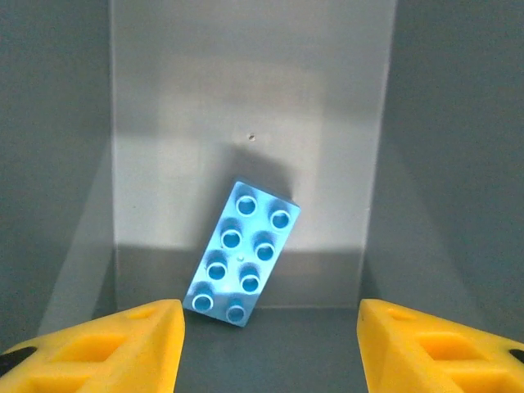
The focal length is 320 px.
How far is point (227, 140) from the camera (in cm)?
15.3
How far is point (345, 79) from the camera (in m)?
0.155
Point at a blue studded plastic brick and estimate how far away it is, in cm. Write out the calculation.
Position in the image: (257, 220)
Opposite edges: (214, 317), (269, 193)
Span in pixels = √((269 − 214)² + (317 − 193)²) = 136 px
Actual span ≈ 6.4 cm
Distance = focal length × actual span / span in pixels = 320 × 6.4 / 136 = 15.1 cm
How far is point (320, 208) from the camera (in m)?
0.166
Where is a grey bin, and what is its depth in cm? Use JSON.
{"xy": [137, 104], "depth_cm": 14.5}
